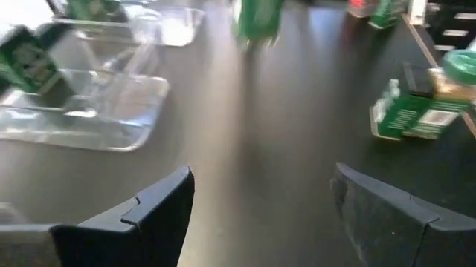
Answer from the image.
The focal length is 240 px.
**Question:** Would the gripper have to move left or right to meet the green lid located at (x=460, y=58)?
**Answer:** Right.

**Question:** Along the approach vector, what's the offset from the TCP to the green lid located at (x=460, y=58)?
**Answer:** 0.166 meters.

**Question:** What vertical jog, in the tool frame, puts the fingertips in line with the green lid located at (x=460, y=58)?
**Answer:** 0.046 meters up.

